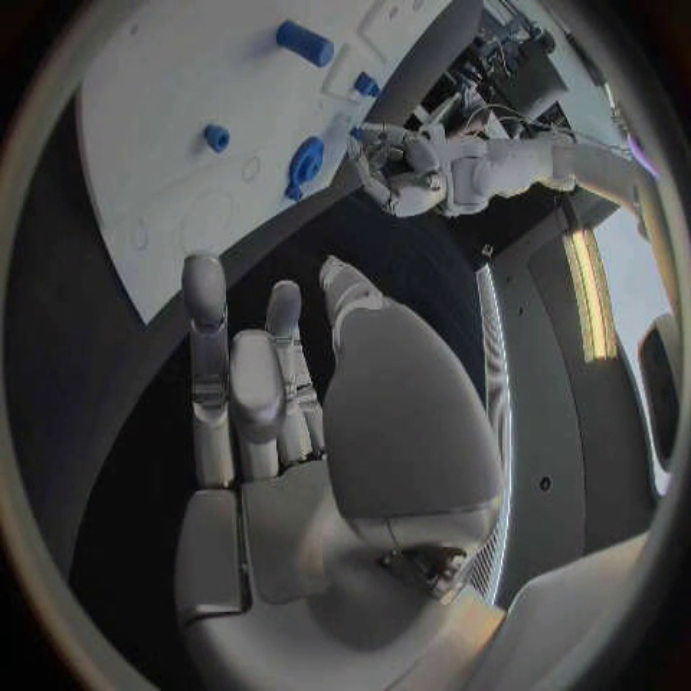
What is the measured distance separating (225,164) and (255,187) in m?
0.065

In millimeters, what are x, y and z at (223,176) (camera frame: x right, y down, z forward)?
(-102, -118, 127)

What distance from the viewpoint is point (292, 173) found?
0.211 m

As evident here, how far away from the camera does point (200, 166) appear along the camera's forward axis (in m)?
0.098

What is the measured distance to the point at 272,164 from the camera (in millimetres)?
175

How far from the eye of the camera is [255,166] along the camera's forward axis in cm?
15.4

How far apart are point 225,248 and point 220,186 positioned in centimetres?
8.4

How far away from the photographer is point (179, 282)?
0.159m

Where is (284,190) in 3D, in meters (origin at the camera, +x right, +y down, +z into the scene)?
(-0.081, -0.178, 0.240)

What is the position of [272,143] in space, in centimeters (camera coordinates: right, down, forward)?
(-6.8, -16.2, 14.7)

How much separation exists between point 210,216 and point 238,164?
48 mm

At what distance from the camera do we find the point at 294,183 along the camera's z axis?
0.225 meters

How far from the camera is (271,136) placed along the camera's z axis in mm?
138

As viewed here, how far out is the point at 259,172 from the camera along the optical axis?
166mm

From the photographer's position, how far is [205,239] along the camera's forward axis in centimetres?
16.0
